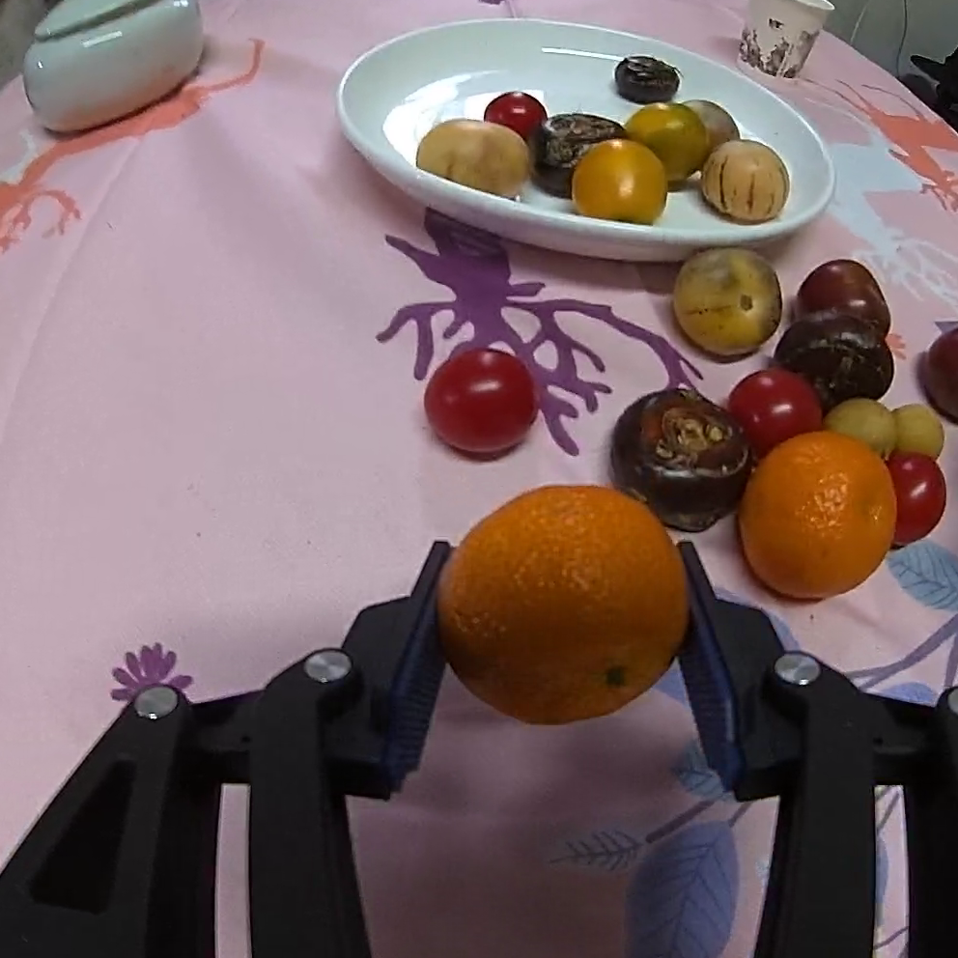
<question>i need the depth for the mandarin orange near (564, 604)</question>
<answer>Roughly 3.4 inches.</answer>
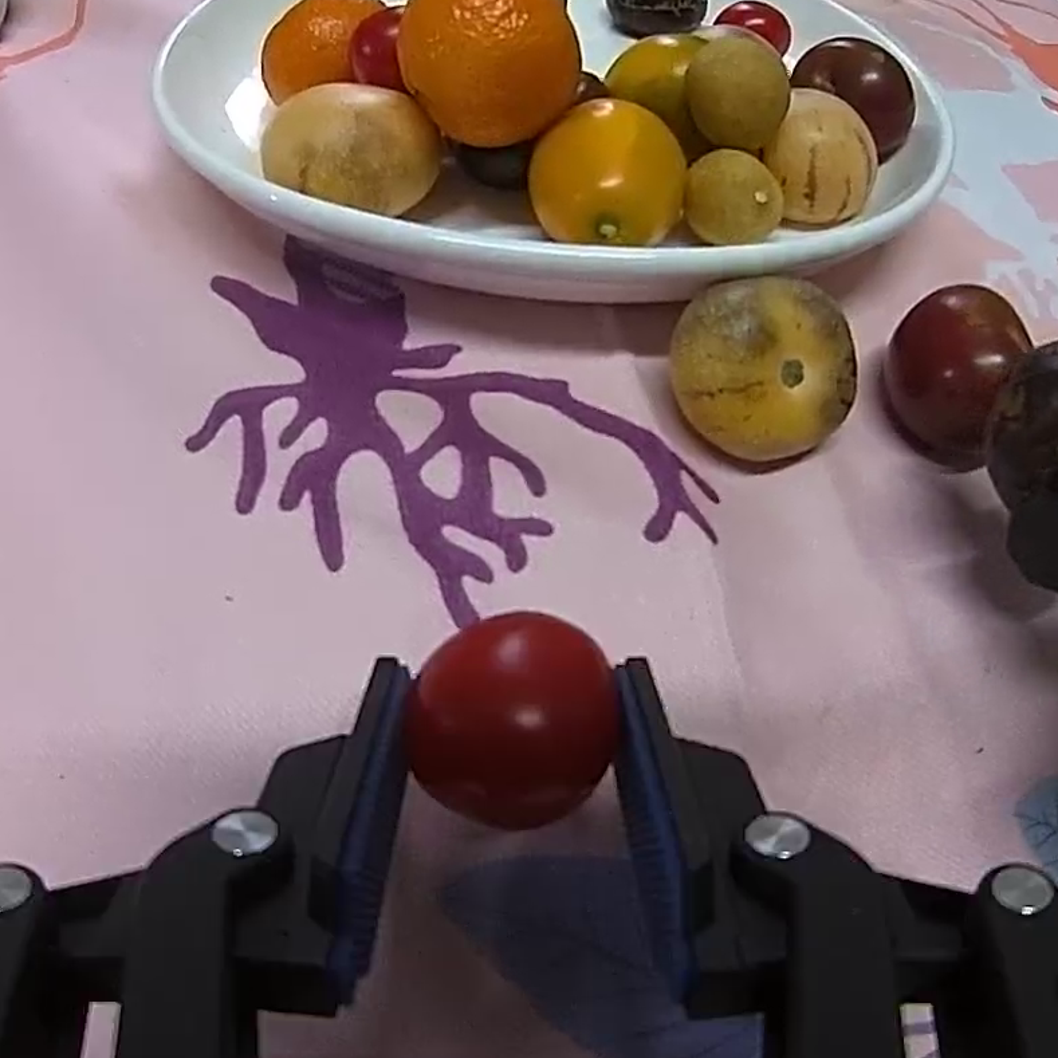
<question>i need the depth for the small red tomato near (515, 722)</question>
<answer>Roughly 4.1 inches.</answer>
